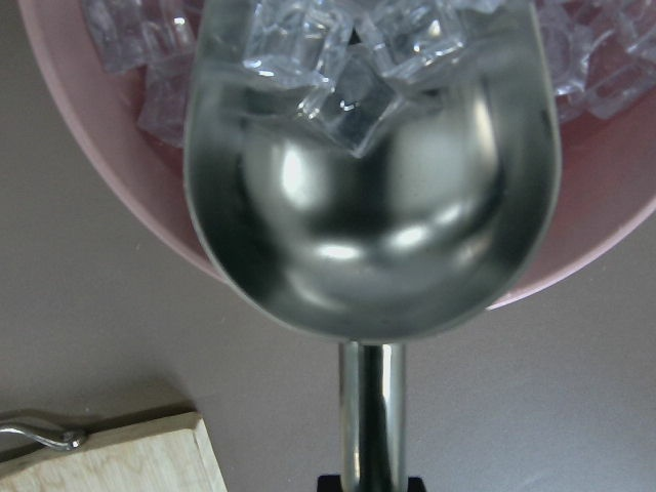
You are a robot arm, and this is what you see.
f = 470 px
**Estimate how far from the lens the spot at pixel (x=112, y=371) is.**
24.7 centimeters

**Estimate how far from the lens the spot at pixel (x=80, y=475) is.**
24.1 centimeters

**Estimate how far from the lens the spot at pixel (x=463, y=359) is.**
25.5 centimeters

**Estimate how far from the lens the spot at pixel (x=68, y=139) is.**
22.0 centimeters

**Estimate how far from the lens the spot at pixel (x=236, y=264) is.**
12.0 centimeters

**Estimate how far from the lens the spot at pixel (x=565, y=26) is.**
15.5 centimeters

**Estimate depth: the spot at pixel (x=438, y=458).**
26.8 centimeters

